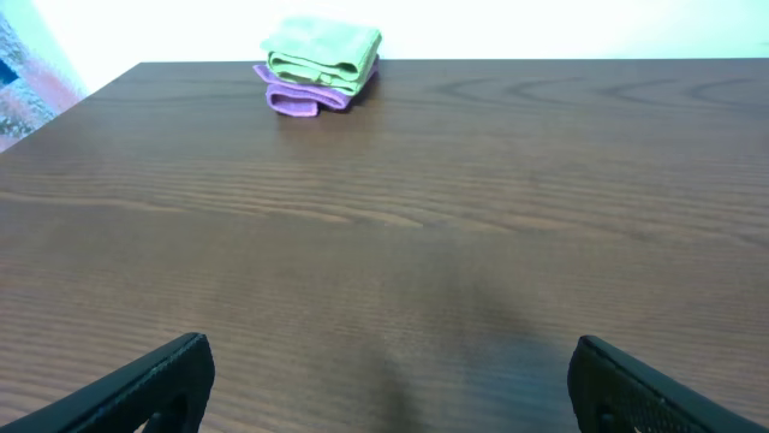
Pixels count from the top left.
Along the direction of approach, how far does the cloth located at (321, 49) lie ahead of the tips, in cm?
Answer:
42.3cm
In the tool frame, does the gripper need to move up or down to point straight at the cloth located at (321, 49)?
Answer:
up
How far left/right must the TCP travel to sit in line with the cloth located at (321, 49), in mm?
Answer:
left by 77mm
